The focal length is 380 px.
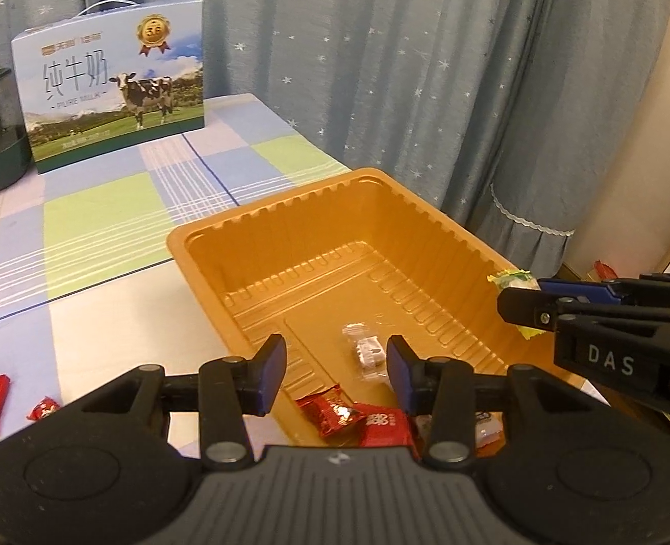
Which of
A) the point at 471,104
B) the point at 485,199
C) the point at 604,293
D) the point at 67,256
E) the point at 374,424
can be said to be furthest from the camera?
the point at 485,199

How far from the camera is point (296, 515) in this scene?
48 millimetres

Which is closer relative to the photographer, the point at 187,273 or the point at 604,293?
the point at 604,293

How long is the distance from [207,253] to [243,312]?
56mm

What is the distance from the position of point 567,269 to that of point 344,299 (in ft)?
4.854

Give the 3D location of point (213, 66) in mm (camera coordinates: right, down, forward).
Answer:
(-244, -404, 649)

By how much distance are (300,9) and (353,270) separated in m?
0.630

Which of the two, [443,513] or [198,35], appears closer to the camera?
[443,513]

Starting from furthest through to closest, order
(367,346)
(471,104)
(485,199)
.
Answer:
(485,199)
(471,104)
(367,346)

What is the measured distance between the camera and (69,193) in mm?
383

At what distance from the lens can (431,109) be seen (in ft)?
3.342

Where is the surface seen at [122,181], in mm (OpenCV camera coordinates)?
(-265, -110, 413)

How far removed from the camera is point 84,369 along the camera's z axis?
240 millimetres

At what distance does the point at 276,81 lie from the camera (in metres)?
0.755

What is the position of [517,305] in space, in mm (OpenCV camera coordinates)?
(88, 17, 169)

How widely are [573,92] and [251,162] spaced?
94.0cm

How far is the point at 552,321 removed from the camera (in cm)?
14.6

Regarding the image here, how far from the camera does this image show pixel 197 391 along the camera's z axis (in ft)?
0.300

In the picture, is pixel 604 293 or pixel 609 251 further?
pixel 609 251

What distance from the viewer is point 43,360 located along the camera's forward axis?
0.235 metres

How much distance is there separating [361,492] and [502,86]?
132.9cm

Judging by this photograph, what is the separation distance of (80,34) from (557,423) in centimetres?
56.3

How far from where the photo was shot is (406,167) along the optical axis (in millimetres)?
1162
